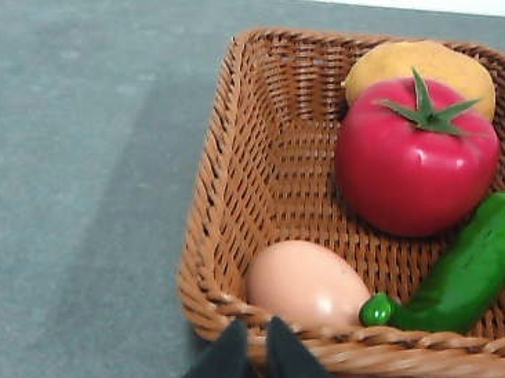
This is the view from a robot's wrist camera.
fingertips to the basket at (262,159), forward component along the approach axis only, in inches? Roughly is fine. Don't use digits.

Nine inches.

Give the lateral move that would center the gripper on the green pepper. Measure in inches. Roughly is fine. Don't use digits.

Right: four inches.

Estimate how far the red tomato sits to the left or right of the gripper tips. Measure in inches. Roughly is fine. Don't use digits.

Right: three inches.

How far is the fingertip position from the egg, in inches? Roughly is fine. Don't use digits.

Five inches.

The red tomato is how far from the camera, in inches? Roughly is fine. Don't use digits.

Eleven inches.

